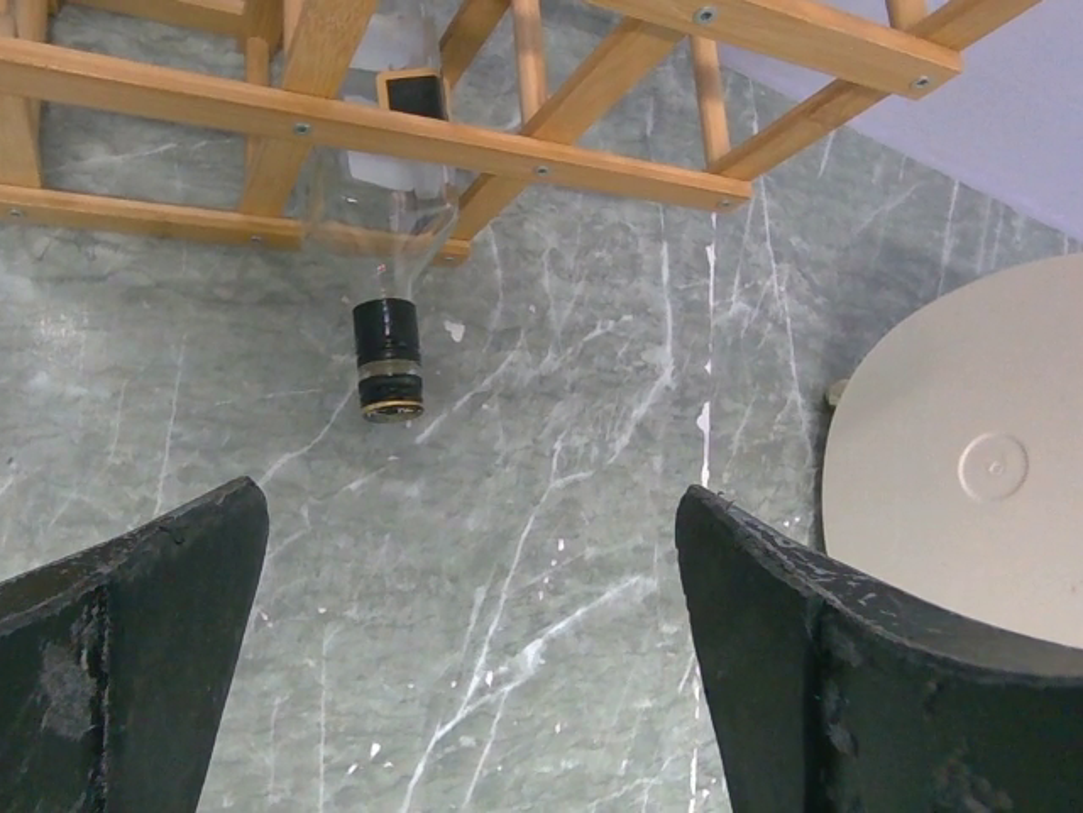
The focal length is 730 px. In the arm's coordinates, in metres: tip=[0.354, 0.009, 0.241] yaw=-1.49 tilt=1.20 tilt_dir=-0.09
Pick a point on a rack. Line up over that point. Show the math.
Rack: at (14, 71)
Going straight down, the gripper lands at: (290, 565)
Gap right in the picture ≈ -0.122 m
Gap up in the picture ≈ 0.145 m
Picture right, in the arm's axes = (cos(yaw), sin(yaw)) = (cos(-1.49), sin(-1.49)) = (0.081, -0.997)
Picture up, in the arm's axes = (-sin(yaw), cos(yaw)) = (0.997, 0.081)
Move = gap right * picture right + gap up * picture up = -0.122 * (0.081, -0.997) + 0.145 * (0.997, 0.081) = (0.135, 0.133) m
Goal = tip + move = (0.354, 0.009) + (0.135, 0.133) = (0.489, 0.142) m
Distance to move = sqrt(0.135^2 + 0.133^2) = 0.190 m
Lined up to begin with (within 0.02 m)? 0.190 >= 0.02, so no
